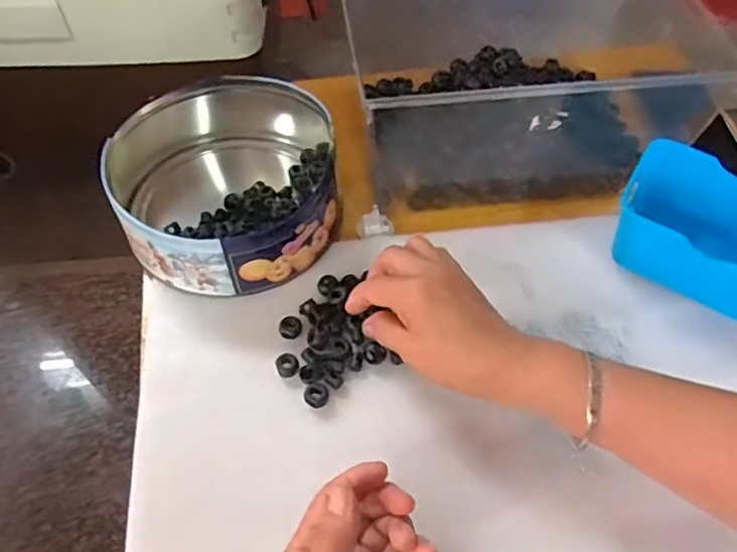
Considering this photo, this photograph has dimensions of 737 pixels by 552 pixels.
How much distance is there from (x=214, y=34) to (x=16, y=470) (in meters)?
0.74

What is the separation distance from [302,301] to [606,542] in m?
0.27

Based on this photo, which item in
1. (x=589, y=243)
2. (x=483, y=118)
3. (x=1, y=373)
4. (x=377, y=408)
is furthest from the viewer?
(x=1, y=373)

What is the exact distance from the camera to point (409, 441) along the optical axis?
42.3 cm

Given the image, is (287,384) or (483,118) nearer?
(287,384)

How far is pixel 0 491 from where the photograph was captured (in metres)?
0.91

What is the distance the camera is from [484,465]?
412 millimetres

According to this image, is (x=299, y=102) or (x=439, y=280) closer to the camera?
(x=439, y=280)

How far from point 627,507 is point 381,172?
12.94 inches

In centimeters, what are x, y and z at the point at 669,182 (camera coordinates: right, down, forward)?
(25.3, -7.8, 50.5)

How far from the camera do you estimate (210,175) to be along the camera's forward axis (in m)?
0.56

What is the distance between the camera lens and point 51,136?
42.38 inches

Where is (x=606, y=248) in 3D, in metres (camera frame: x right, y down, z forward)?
(0.201, -0.023, 0.506)

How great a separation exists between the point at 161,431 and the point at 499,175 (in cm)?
35.2

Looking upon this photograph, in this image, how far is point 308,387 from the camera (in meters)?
0.43

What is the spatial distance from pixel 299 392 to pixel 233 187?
0.792 ft

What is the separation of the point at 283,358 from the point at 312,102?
0.739 ft

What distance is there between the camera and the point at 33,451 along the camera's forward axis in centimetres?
96.4

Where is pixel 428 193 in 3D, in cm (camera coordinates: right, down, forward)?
(5.4, -7.4, 54.3)

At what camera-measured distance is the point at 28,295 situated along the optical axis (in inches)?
42.03

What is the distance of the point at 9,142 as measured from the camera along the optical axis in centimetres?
107.6

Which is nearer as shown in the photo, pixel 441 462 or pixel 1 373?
pixel 441 462

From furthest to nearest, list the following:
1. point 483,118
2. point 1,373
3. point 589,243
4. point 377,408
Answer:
1. point 1,373
2. point 483,118
3. point 589,243
4. point 377,408
